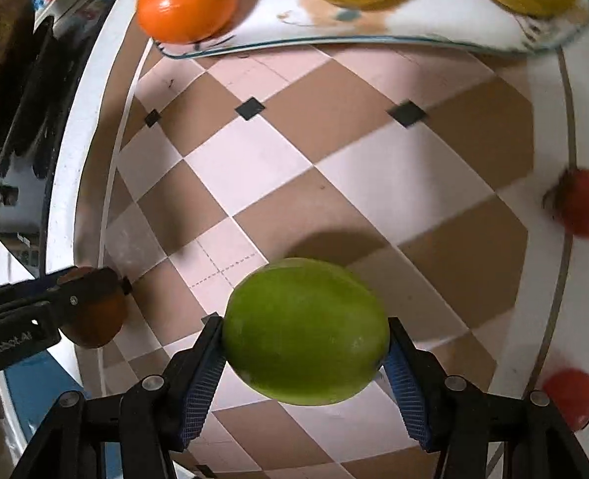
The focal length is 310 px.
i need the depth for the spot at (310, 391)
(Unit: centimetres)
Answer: It's about 9.0 centimetres away.
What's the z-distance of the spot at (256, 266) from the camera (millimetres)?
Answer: It's about 152 millimetres away.
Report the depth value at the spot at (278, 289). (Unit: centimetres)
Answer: I'd estimate 9.3 centimetres.
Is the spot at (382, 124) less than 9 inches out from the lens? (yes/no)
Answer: yes
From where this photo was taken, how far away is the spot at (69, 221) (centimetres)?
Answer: Close to 23.4 centimetres.
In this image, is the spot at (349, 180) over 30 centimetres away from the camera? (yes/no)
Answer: no
